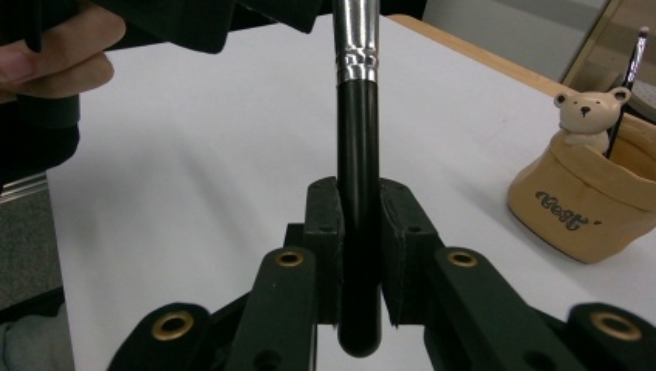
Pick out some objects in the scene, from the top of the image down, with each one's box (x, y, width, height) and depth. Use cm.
- black pen: [605, 26, 43, 133], 22.0 cm
- brown bear pot: [507, 90, 149, 173], 20.6 cm

